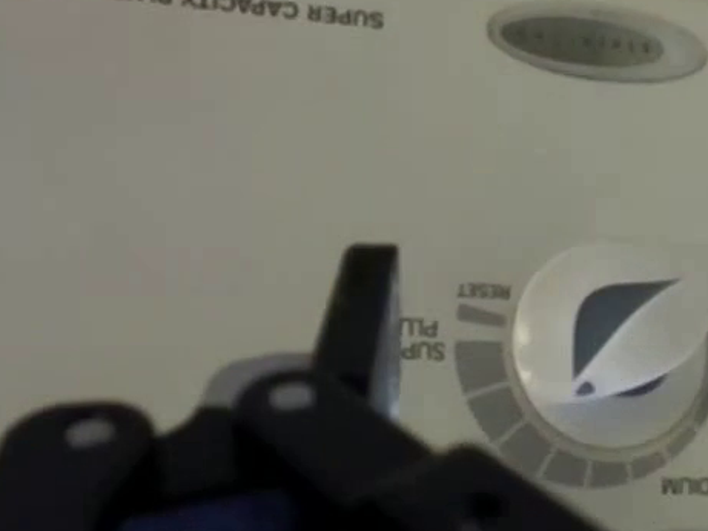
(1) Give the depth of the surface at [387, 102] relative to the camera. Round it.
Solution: 0.22 m
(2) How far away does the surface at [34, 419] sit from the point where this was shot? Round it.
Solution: 0.11 m
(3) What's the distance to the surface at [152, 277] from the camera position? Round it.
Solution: 0.21 m
